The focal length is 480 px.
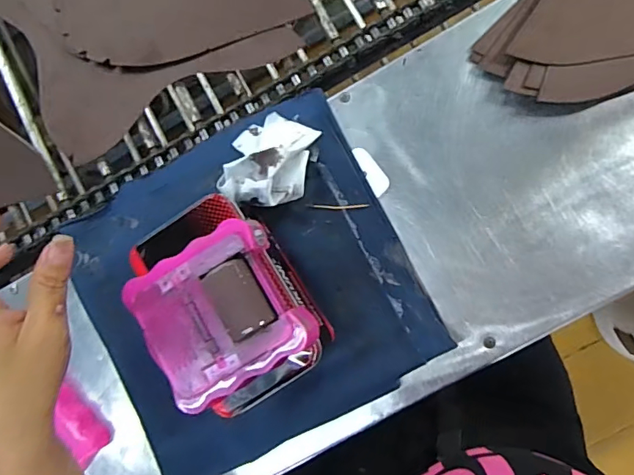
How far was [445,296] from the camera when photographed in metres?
0.45

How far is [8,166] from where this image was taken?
0.78 meters

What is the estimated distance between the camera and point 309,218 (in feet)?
1.52

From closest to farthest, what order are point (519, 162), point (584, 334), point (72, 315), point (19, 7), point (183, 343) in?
point (183, 343) → point (519, 162) → point (72, 315) → point (19, 7) → point (584, 334)

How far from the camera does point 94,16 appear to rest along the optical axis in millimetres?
553

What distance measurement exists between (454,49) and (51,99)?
434 millimetres

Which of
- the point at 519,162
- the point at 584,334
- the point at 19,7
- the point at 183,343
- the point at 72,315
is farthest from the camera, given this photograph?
the point at 584,334

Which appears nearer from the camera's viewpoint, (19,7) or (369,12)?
(369,12)

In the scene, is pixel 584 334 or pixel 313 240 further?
pixel 584 334

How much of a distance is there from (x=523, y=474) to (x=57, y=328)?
0.29m

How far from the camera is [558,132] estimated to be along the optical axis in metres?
0.44

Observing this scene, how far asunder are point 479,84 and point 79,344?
1.527ft

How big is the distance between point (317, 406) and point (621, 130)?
0.38 meters

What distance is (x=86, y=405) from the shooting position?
499mm

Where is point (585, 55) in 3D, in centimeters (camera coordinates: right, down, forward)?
(24.3, -16.5, 42.2)

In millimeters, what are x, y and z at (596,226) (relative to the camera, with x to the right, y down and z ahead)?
(256, -10, 428)

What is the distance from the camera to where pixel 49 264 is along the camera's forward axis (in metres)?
0.30

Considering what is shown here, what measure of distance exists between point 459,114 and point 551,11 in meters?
0.12

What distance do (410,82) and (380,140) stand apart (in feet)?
0.21

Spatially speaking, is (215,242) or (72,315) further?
(72,315)

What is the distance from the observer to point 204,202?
396mm

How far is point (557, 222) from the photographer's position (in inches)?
17.15

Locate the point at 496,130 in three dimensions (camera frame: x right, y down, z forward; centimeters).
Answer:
(17.1, -10.2, 45.1)
